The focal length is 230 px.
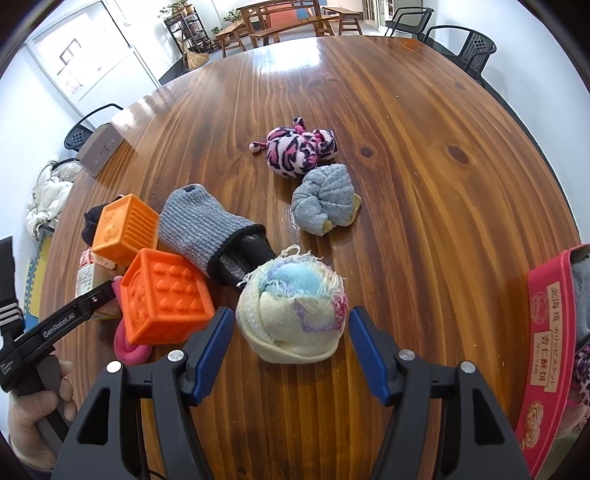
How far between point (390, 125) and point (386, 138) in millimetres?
26

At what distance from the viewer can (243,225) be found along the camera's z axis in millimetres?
147

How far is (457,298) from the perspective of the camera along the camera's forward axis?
13.7cm

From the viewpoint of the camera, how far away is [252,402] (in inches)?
5.48

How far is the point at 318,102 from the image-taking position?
246 millimetres

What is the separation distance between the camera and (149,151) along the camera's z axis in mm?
289

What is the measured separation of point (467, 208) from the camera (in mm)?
159

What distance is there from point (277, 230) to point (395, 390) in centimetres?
14.9

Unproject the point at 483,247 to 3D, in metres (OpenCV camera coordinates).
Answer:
(0.168, -0.004, 0.144)

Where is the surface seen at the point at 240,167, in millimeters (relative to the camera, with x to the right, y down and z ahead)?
(-53, -88, 223)

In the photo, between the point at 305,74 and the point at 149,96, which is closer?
the point at 305,74

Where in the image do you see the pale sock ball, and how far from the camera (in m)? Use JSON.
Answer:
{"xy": [293, 314], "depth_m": 0.106}

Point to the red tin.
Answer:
(546, 332)

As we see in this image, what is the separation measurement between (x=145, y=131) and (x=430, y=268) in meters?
0.495

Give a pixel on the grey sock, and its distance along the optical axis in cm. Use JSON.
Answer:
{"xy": [201, 229], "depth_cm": 14.2}

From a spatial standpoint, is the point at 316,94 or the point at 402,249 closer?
the point at 402,249

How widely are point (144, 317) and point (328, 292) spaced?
11.2 centimetres

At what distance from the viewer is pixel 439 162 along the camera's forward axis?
0.596ft

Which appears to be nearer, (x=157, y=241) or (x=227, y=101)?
(x=157, y=241)

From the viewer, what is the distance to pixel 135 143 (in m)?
0.321

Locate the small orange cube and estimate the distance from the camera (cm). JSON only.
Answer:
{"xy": [166, 295], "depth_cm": 12.6}
